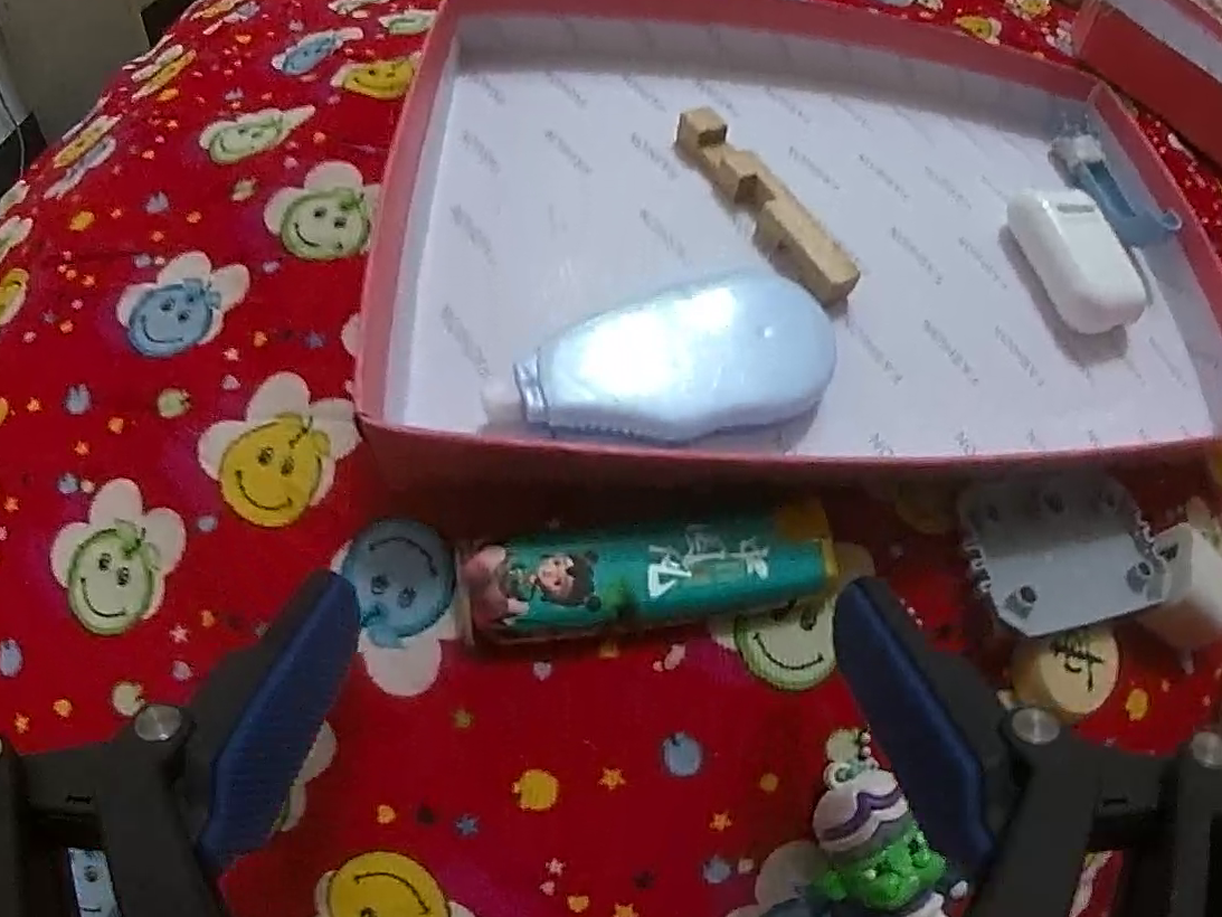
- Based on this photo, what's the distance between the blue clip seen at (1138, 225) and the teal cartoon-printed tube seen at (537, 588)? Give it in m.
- 0.248 m
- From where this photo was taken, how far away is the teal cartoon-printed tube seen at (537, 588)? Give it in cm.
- 13.2 cm
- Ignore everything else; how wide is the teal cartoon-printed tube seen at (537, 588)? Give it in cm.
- 2.0 cm
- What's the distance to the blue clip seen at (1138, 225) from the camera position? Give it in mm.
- 192 mm
